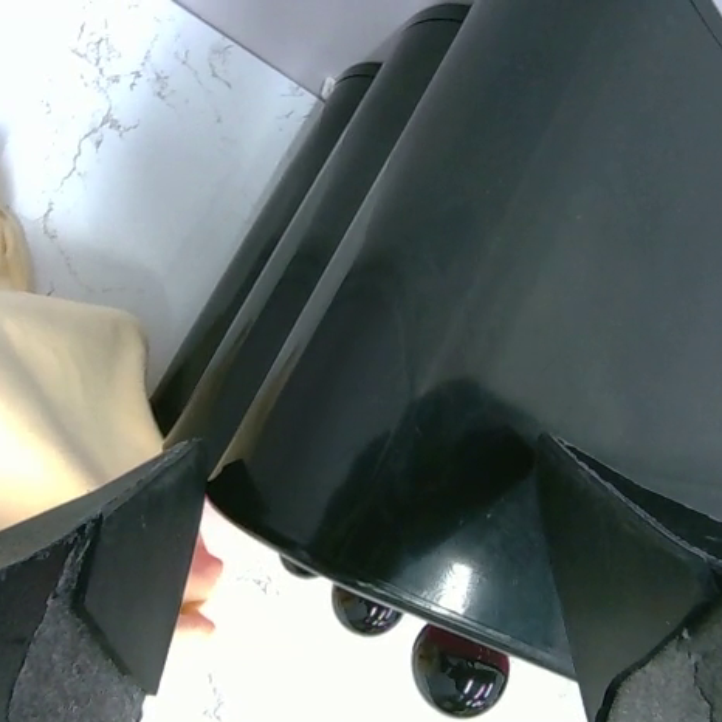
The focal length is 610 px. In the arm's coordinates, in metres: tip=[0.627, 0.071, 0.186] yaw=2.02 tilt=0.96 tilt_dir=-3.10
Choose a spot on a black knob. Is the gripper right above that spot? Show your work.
Black knob: at (460, 674)
Where the gripper would land: (367, 449)
Offset right in the picture ≈ 0.037 m
Offset up in the picture ≈ -0.072 m
Picture right, in the arm's axes = (cos(yaw), sin(yaw)) = (cos(2.02), sin(2.02)) = (-0.434, 0.901)
Picture up, in the arm's axes = (-sin(yaw), cos(yaw)) = (-0.901, -0.434)
Move = offset right * picture right + offset up * picture up = 0.037 * (-0.434, 0.901) + (-0.072) * (-0.901, -0.434) = (0.049, 0.065) m
New position = tip + move = (0.627, 0.071) + (0.049, 0.065) = (0.676, 0.136) m
Length of the move = sqrt(0.049^2 + 0.065^2) = 0.081 m
Lined up (within 0.02 m)? 0.081 >= 0.02, so no
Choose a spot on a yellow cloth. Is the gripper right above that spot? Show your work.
Yellow cloth: at (10, 406)
Where the gripper would land: (367, 449)
Offset right in the picture ≈ -0.077 m
Offset up in the picture ≈ 0.009 m
Picture right, in the arm's axes = (cos(yaw), sin(yaw)) = (cos(2.02), sin(2.02)) = (-0.434, 0.901)
Picture up, in the arm's axes = (-sin(yaw), cos(yaw)) = (-0.901, -0.434)
Move = offset right * picture right + offset up * picture up = -0.077 * (-0.434, 0.901) + 0.009 * (-0.901, -0.434) = (0.025, -0.073) m
New position = tip + move = (0.627, 0.071) + (0.025, -0.073) = (0.652, -0.002) m
Length of the move = sqrt(0.025^2 + (-0.073)^2) = 0.077 m
Lined up (within 0.02 m)? 0.077 >= 0.02, so no
